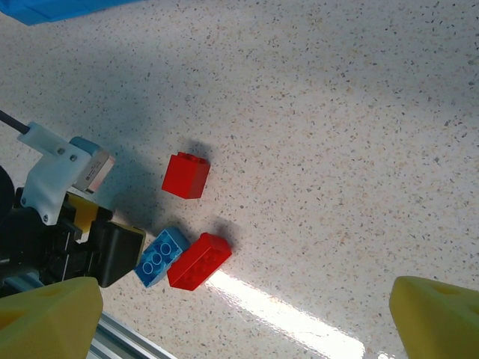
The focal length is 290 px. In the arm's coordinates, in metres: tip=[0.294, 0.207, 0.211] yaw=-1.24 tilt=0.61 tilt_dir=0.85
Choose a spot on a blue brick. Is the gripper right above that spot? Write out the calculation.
Blue brick: at (168, 246)
Where the gripper would land: (312, 230)
Error right in the picture ~ -0.153 m
Error up in the picture ~ -0.019 m
Picture right, in the arm's axes = (cos(yaw), sin(yaw)) = (cos(-1.24), sin(-1.24)) = (0.325, -0.946)
Picture up, in the arm's axes = (-sin(yaw), cos(yaw)) = (0.946, 0.325)
Move = error right * picture right + error up * picture up = -0.153 * (0.325, -0.946) + (-0.019) * (0.946, 0.325) = (-0.068, 0.139) m
Goal = tip + move = (0.294, 0.207) + (-0.068, 0.139) = (0.226, 0.346) m
Distance to move = sqrt((-0.068)**2 + 0.139**2) = 0.155 m
Lined up (within 0.02 m)? 0.155 >= 0.02, so no
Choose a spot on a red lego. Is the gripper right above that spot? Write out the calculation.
Red lego: at (210, 250)
Where the gripper would land: (312, 230)
Error right in the picture ~ -0.096 m
Error up in the picture ~ -0.020 m
Picture right, in the arm's axes = (cos(yaw), sin(yaw)) = (cos(-1.24), sin(-1.24)) = (0.325, -0.946)
Picture up, in the arm's axes = (-sin(yaw), cos(yaw)) = (0.946, 0.325)
Move = error right * picture right + error up * picture up = -0.096 * (0.325, -0.946) + (-0.020) * (0.946, 0.325) = (-0.050, 0.084) m
Goal = tip + move = (0.294, 0.207) + (-0.050, 0.084) = (0.244, 0.291) m
Distance to move = sqrt((-0.050)**2 + 0.084**2) = 0.098 m
Lined up (within 0.02 m)? 0.098 >= 0.02, so no
